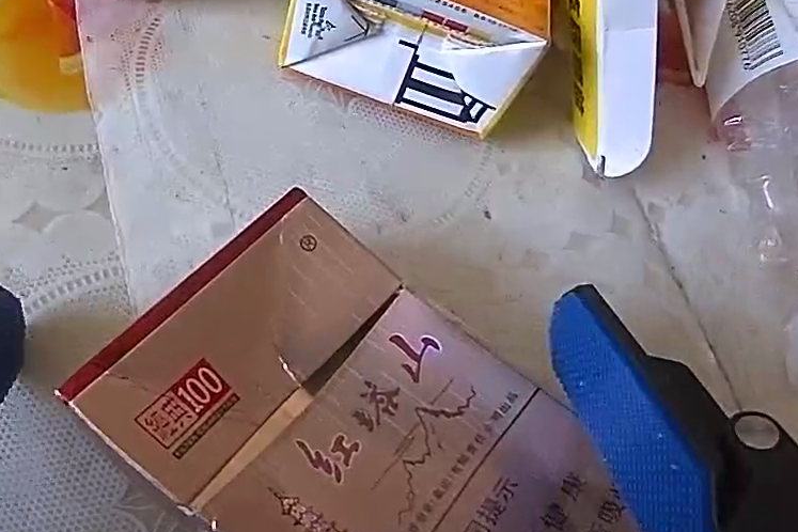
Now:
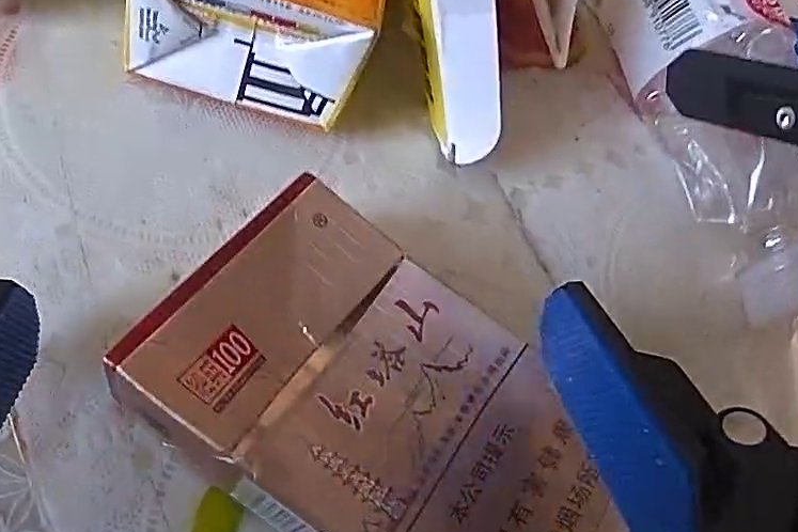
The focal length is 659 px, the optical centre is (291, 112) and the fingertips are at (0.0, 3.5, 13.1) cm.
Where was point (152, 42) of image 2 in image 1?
[314, 38]
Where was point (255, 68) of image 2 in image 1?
[418, 71]
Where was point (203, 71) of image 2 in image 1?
[364, 70]
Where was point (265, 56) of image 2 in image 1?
[430, 59]
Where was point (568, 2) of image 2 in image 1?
[711, 22]
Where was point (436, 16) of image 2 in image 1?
[599, 29]
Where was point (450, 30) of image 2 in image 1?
[611, 43]
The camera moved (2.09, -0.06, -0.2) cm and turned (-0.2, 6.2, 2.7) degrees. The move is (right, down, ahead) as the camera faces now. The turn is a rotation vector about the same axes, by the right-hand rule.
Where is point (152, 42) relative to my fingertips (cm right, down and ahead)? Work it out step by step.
In image 1: (314, 38)
Lens distortion: small
Without the rotation = (314, 38) rotated by (0.2, -6.2, -2.7) degrees = (239, 36)
Shift in x = 239 - 152 = 87 px
Pixels from centre = 239 - 291 = -52 px
Depth = (focal length × move right - pixels from centre × move ahead) / shift = (659 × 2.09 - (-52) × (-0.2)) / 87 = (1377.31 - 10.4) / 87 = 1366.91 / 87 = 15.7 cm
Right of the camera = (x - centre x) × depth / focal length = (152 - 291) × 15.7 / 659 = -3.3 cm
Down from the camera = (y - centre y) × depth / focal length = (42 - 112) × 15.7 / 659 = -1.7 cm
Offset = (right, down, depth) - fingertips = (-3.3, -1.7, 15.7) - (0.0, 3.5, 13.1) = (-3.3, -5.2, 2.6) cm
Between the fingers? no
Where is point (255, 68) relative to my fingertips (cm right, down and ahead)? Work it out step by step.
In image 1: (418, 71)
Lens distortion: small
Without the rotation = (418, 71) rotated by (0.2, -6.2, -2.7) degrees = (343, 65)
Shift in x = 343 - 255 = 88 px
Pixels from centre = 343 - 291 = 52 px
Depth = (focal length × move right - pixels from centre × move ahead) / shift = (659 × 2.09 - 52 × (-0.2)) / 88 = (1377.31 - (-10.4)) / 88 = 1387.71 / 88 = 15.8 cm
Right of the camera = (x - centre x) × depth / focal length = (255 - 291) × 15.8 / 659 = -0.9 cm
Down from the camera = (y - centre y) × depth / focal length = (68 - 112) × 15.8 / 659 = -1.1 cm
Offset = (right, down, depth) - fingertips = (-0.9, -1.1, 15.8) - (0.0, 3.5, 13.1) = (-0.9, -4.6, 2.7) cm
Between the fingers? no
